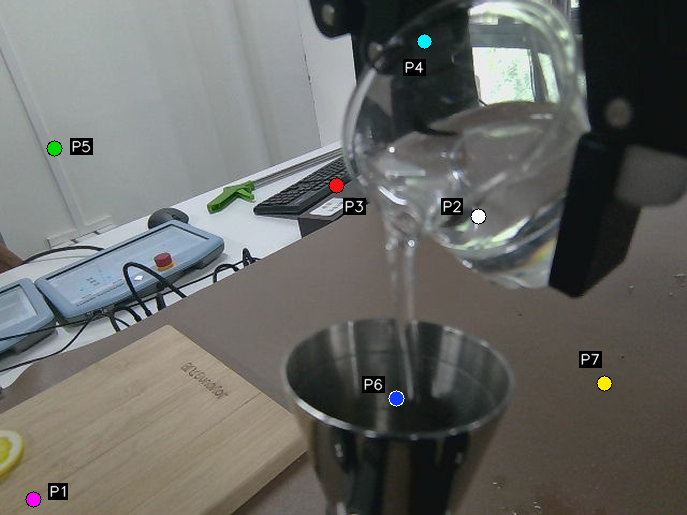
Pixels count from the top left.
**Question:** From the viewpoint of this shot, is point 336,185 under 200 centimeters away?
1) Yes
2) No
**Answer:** 1

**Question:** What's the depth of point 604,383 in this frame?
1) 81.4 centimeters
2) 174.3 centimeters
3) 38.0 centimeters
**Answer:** 3

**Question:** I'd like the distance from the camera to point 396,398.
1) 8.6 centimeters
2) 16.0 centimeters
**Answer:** 2

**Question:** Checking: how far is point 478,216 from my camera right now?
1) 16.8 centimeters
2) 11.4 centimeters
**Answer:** 1

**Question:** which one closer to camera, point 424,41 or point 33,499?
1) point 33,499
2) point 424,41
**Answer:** 2

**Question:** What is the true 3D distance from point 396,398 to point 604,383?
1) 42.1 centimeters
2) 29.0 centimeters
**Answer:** 2

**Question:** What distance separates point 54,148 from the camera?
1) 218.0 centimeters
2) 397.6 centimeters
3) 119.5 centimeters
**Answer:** 1

